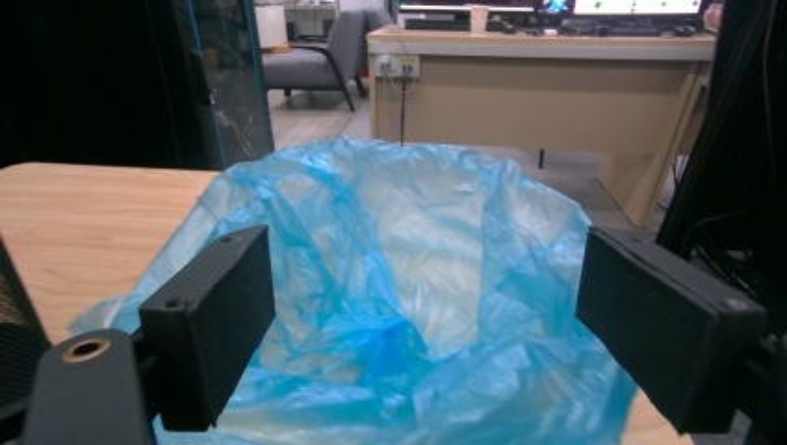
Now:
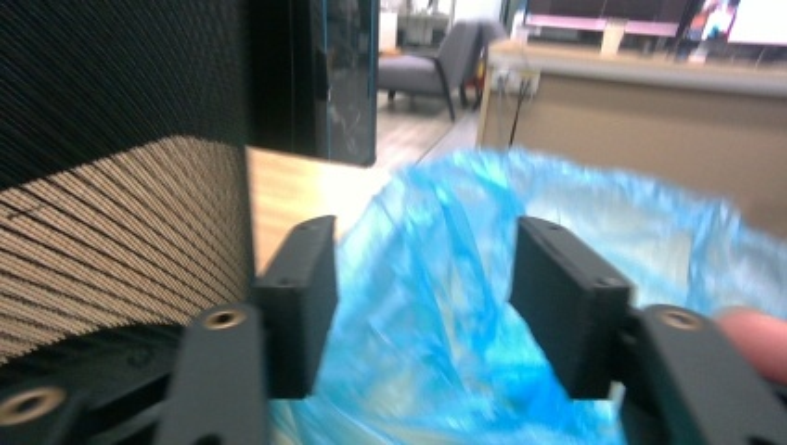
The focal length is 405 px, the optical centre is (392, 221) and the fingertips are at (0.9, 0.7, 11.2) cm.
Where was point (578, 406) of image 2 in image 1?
[408, 354]
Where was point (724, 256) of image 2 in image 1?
[511, 201]
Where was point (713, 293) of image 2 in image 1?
[501, 234]
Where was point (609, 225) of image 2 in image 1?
[431, 190]
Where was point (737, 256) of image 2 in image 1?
[522, 198]
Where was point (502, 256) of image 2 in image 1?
[337, 236]
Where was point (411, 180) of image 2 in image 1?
[234, 179]
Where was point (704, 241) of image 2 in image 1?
[495, 192]
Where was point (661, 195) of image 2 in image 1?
[466, 158]
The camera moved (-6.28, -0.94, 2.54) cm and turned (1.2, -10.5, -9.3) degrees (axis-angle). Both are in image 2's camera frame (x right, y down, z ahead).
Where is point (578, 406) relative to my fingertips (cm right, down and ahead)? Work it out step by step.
Match in image 1: (408, 354)
Lens distortion: small
With the camera's turn undone = (408, 354) rotated by (-1.2, 10.5, 9.3) degrees = (460, 373)
Parallax in x = 460 − 578 = -118 px
Pixels from centre = 460 − 392 = 68 px
Depth = (focal length × move right − pixels from centre × move ahead) / parallax = (405 × (-6.28) − 68 × 2.54) / (-118) = (-2543.4 − 172.72) / (-118) = -2716.12 / (-118) = 23.0 cm
Right of the camera = (x − centre x) × depth / focal length = (578 − 392) × 23.0 / 405 = 10.6 cm
Down from the camera = (y − centre y) × depth / focal length = (406 − 221) × 23.0 / 405 = 10.5 cm
Offset = (right, down, depth) − fingertips = (10.6, 10.5, 23.0) − (0.9, 0.7, 11.2) = (9.7, 9.8, 11.8) cm
Would the fingertips close on that exact spot? no
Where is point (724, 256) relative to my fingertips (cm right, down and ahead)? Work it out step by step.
Match in image 1: (511, 201)
Lens distortion: small
With the camera's turn undone = (511, 201) rotated by (-1.2, 10.5, 9.3) degrees = (598, 236)
Parallax in x = 598 − 724 = -126 px
Pixels from centre = 598 − 392 = 206 px
Depth = (focal length × move right − pixels from centre × move ahead) / parallax = (405 × (-6.28) − 206 × 2.54) / (-126) = (-2543.4 − 523.24) / (-126) = -3066.64 / (-126) = 24.3 cm
Right of the camera ≈ 20.2 cm
Down from the camera ≈ 2.1 cm
Offset = (right, down, depth) − fingertips = (20.2, 2.1, 24.3) − (0.9, 0.7, 11.2) = (19.3, 1.4, 13.1) cm
Would the fingertips close on that exact spot? no
